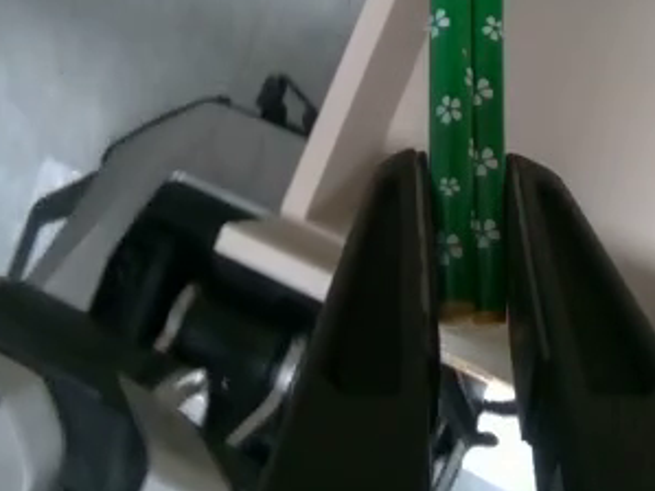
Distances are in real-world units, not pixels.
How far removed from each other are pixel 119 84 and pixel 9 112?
0.195 metres

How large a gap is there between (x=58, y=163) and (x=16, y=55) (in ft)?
0.573

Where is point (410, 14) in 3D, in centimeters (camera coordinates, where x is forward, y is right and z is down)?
(48.6, 5.9, -16.3)

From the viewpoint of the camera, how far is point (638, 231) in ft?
1.749

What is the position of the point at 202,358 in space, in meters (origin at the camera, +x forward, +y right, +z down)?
(0.806, -0.132, 0.122)

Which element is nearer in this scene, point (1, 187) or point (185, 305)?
point (185, 305)

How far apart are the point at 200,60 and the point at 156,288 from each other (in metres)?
0.363

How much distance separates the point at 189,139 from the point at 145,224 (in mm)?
111

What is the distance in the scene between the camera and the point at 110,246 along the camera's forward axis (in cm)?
82.2

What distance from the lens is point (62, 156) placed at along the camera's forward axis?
1.116 metres

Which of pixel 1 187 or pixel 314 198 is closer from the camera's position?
pixel 314 198

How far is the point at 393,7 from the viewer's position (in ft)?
1.456

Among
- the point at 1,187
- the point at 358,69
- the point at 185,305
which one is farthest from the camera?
the point at 1,187

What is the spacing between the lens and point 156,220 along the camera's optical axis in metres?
0.809

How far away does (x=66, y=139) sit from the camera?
1109 mm

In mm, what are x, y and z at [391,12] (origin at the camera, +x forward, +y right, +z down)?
(443, 41, -149)

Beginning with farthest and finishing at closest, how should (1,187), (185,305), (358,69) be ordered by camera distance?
1. (1,187)
2. (185,305)
3. (358,69)

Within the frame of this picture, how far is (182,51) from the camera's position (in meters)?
1.027

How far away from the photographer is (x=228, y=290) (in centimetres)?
82.8

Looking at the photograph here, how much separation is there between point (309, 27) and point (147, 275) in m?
0.394

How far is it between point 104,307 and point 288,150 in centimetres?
27.9

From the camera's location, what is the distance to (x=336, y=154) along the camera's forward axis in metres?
0.475

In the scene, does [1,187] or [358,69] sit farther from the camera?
[1,187]
